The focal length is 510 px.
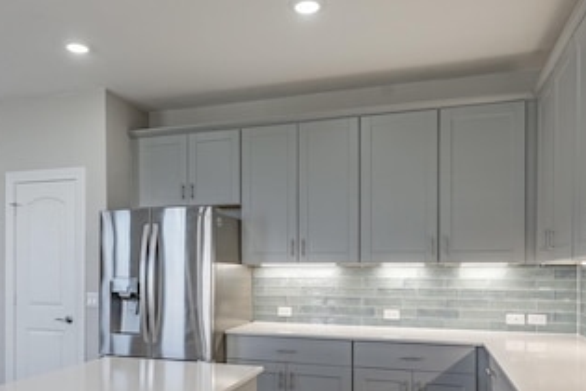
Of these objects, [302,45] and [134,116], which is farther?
[134,116]

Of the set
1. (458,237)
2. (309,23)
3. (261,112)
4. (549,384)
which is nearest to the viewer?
(549,384)

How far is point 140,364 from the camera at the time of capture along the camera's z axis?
7.64 feet

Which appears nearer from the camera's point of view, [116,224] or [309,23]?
[309,23]

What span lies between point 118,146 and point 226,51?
129 cm

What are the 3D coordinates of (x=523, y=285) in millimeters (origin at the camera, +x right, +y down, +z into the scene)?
(1596, 650, 3635)

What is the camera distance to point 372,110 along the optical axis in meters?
3.78

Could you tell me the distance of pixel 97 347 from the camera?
3690 millimetres

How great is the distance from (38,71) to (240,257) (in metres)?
1.94

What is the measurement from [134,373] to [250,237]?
6.15 ft

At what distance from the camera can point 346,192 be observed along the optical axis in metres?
3.78

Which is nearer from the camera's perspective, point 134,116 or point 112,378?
point 112,378

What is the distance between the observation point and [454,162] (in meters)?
3.61

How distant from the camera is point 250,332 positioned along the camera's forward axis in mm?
3578

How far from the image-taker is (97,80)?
380 centimetres

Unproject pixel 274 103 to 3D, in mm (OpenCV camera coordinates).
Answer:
(-167, -710, 4257)

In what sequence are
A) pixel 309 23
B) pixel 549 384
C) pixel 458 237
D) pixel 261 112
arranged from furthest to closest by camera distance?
1. pixel 261 112
2. pixel 458 237
3. pixel 309 23
4. pixel 549 384

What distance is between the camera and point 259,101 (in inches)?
169

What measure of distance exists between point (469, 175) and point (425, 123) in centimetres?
47

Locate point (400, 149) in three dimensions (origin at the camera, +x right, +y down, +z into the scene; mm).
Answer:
(737, -291, 3715)

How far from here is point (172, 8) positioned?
2814mm

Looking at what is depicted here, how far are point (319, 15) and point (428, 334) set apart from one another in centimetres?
216

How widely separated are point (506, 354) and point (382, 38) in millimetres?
1925
